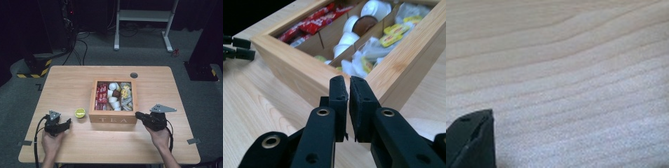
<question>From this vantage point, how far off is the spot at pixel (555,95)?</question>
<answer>I'd estimate 123 mm.</answer>
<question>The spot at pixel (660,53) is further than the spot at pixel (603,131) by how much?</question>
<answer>Around 21 mm deeper.</answer>
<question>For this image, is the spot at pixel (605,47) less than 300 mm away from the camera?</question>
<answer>Yes.</answer>
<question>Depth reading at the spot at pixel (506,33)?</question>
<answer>It's 141 mm away.</answer>
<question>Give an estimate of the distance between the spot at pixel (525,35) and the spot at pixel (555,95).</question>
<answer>Somewhere around 33 mm.</answer>
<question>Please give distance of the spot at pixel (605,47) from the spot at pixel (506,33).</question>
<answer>Around 42 mm, point to point.</answer>
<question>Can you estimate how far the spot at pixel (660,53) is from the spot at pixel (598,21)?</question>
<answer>Estimated: 31 mm.</answer>
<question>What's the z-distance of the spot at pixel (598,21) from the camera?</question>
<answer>It's 146 mm away.</answer>
